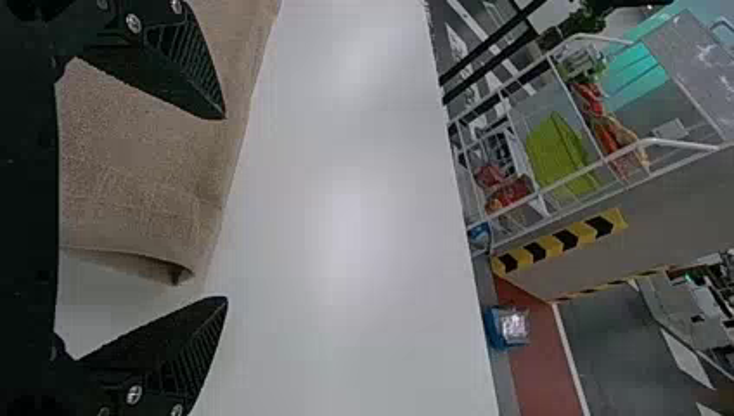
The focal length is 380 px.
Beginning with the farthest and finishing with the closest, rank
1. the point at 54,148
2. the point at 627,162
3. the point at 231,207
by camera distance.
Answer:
the point at 627,162 → the point at 231,207 → the point at 54,148

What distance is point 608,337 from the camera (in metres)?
3.506

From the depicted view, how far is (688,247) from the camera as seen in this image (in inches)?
84.85

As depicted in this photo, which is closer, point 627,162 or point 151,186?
point 151,186

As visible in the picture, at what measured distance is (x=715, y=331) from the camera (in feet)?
20.176

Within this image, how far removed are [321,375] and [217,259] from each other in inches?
4.99

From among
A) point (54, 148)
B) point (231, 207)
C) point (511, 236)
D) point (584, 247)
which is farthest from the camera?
point (584, 247)

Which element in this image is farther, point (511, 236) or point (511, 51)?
point (511, 51)

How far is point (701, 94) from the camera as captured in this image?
1.481 metres

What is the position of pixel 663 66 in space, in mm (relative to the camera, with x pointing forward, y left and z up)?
(1638, -1281, 614)

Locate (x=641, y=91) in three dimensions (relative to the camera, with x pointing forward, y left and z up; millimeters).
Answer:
(2143, -1547, 664)

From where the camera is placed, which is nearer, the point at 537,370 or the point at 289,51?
the point at 289,51

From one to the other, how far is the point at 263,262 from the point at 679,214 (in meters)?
2.294

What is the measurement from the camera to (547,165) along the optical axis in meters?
1.632

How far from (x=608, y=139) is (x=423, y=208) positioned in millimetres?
1282

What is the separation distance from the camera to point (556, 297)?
2720 millimetres

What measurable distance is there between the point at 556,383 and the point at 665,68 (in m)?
1.878

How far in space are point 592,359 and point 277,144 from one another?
3.419 m

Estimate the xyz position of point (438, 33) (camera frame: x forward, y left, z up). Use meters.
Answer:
(4.151, -0.733, 1.913)

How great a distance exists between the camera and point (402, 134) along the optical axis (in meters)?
0.605

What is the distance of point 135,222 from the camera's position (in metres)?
0.238

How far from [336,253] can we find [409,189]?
19.5 cm

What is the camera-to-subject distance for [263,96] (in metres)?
0.413
